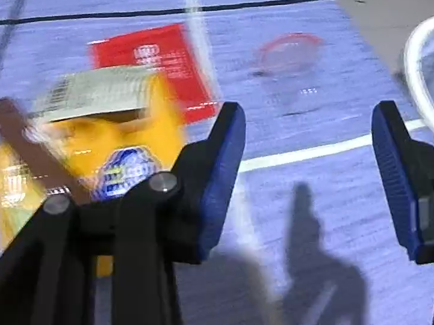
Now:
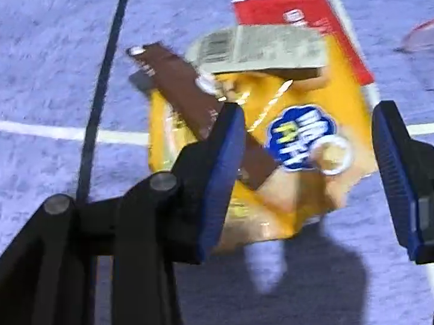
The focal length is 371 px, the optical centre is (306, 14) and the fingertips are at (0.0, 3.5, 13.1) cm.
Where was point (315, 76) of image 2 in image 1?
[137, 117]
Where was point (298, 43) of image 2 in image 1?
[124, 85]
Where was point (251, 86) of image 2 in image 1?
[84, 132]
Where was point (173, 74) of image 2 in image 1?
[12, 127]
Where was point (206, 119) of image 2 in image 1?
[39, 167]
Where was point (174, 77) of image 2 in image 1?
[13, 130]
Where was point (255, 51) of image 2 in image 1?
[85, 97]
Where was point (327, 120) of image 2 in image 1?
[148, 162]
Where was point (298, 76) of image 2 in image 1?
[124, 118]
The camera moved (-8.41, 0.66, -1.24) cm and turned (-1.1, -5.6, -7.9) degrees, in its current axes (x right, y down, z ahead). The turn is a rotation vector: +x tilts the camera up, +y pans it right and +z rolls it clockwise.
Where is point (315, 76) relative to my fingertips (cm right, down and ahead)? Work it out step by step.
Match in image 1: (137, 117)
Lens distortion: too large to triangulate
Depth: about 19.5 cm
Right of the camera = (x - centre x) * depth / focal length = (315 - 306) * 19.5 / 371 = 0.5 cm
Down from the camera = (y - centre y) * depth / focal length = (76 - 14) * 19.5 / 371 = 3.3 cm
From the fingertips = (right, down, depth) - fingertips = (0.5, 3.3, 19.5) - (0.0, 3.5, 13.1) = (0.5, -0.2, 6.4) cm
Between the fingers? no
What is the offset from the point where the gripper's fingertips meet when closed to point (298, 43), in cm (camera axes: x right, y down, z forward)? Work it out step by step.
Match in image 1: (124, 85)
Lens distortion: too large to triangulate
Depth: about 20.4 cm
Right of the camera = (x - centre x) * depth / focal length = (298 - 306) * 20.4 / 371 = -0.4 cm
Down from the camera = (y - centre y) * depth / focal length = (43 - 14) * 20.4 / 371 = 1.6 cm
From the fingertips = (right, down, depth) - fingertips = (-0.4, 1.6, 20.4) - (0.0, 3.5, 13.1) = (-0.4, -1.9, 7.3) cm
Between the fingers? no
